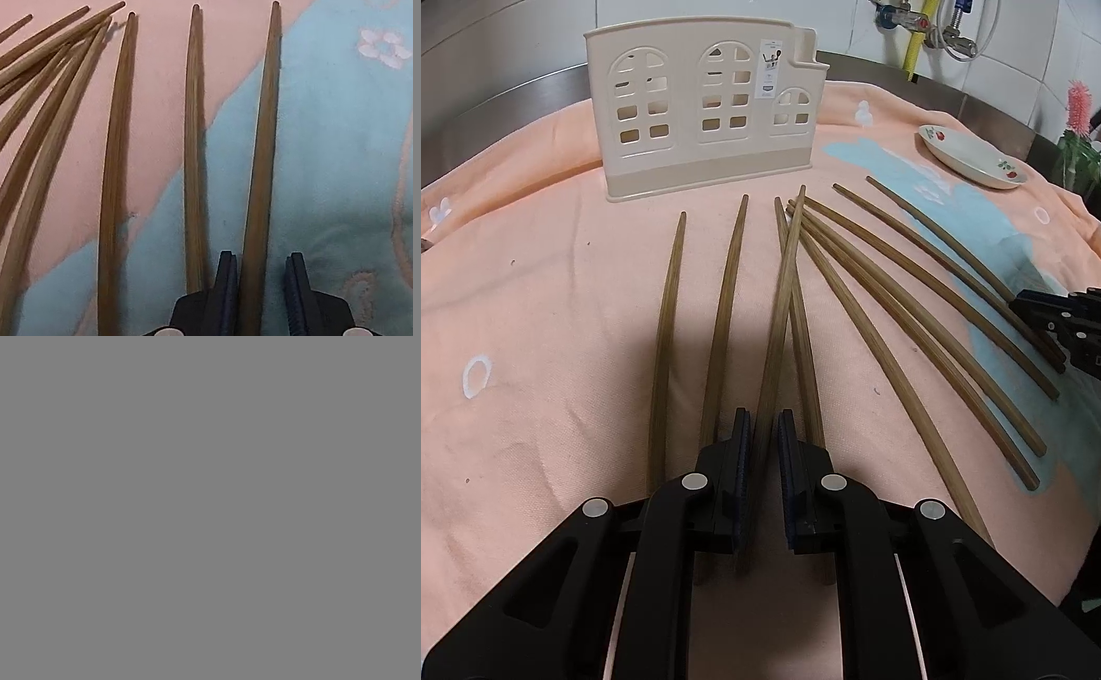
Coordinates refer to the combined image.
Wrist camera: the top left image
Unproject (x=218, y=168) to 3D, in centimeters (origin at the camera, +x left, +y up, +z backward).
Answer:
(-0.5, 0.0, -15.7)

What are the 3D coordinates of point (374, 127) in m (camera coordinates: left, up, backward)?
(-0.075, 0.018, -0.163)

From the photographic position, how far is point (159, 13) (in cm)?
24.3

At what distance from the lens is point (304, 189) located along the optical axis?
0.479 feet

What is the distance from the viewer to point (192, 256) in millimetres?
131

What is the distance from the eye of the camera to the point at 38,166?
0.163m

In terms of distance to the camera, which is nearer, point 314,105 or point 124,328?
point 124,328

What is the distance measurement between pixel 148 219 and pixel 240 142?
2.01 inches

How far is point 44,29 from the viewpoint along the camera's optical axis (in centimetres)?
24.9

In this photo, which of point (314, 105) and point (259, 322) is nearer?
point (259, 322)

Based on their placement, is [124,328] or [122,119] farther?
[122,119]

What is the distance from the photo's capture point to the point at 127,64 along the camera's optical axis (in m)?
0.200

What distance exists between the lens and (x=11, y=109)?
189mm

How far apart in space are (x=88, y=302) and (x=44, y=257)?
0.088 feet

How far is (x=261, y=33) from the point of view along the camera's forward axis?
0.219 meters

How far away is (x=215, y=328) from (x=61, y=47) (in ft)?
0.656

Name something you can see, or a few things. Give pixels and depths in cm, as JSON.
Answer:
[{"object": "chopstick", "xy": [261, 149], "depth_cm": 15.9}]

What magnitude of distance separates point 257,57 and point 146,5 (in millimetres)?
99
